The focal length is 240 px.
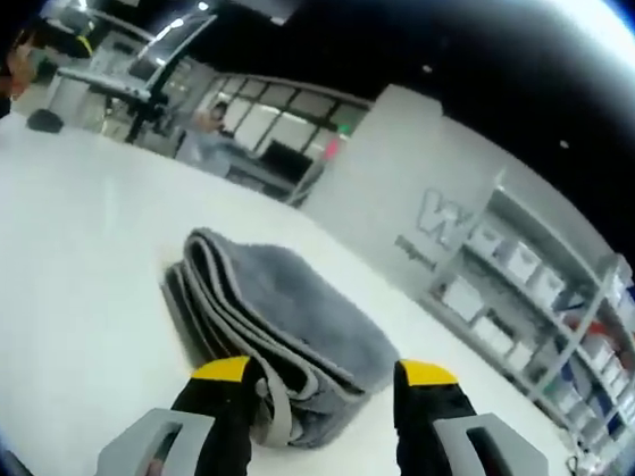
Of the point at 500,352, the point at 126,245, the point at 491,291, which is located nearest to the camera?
the point at 126,245

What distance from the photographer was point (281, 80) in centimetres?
412.7

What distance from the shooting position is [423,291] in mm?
1809

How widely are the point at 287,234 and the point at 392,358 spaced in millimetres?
441

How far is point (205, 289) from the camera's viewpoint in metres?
0.150

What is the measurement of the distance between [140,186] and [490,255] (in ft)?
7.379

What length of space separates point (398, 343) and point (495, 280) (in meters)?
2.378

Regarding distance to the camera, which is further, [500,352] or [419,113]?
[419,113]

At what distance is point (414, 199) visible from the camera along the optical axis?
2.519 m

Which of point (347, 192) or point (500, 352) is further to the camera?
point (347, 192)

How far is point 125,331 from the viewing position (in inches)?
4.33

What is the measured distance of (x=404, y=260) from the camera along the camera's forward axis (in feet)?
8.206

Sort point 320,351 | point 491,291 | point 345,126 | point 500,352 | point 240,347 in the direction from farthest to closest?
point 345,126 > point 491,291 > point 500,352 > point 320,351 > point 240,347

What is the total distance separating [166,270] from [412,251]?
8.427ft

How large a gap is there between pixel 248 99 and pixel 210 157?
3.651 metres

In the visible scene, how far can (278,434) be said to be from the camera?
0.273ft

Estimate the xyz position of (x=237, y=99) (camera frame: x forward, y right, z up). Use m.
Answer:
(4.913, -1.914, 3.384)

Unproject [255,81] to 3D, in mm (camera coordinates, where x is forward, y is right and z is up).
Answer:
(4745, -1488, 3780)

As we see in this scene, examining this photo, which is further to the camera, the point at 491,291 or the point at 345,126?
the point at 345,126

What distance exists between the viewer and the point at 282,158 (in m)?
3.799

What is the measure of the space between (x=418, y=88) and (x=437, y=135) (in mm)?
722

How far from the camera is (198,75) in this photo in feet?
13.743

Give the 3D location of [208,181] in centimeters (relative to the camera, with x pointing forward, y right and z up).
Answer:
(58.4, -29.0, 15.4)
